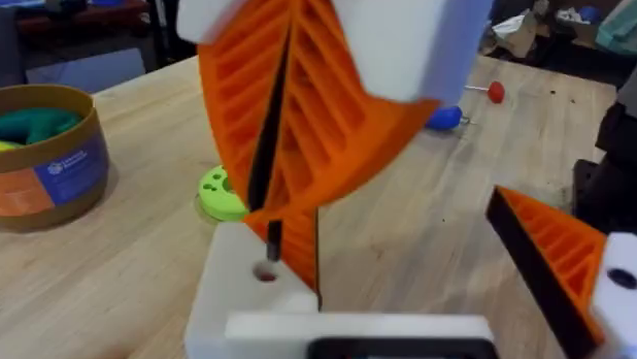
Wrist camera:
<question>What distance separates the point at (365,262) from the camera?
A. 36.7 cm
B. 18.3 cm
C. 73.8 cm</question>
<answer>A</answer>
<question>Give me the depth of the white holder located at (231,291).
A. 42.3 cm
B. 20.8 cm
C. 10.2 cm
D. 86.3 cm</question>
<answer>C</answer>
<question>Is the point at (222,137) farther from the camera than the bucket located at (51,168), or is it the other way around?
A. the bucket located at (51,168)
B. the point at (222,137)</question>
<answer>A</answer>
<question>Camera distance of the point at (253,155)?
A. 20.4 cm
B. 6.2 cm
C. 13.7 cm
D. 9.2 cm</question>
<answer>C</answer>
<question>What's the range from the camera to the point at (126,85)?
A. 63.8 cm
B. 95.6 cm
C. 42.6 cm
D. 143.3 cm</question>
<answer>A</answer>
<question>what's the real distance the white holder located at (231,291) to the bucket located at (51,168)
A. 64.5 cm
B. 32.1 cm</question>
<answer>B</answer>
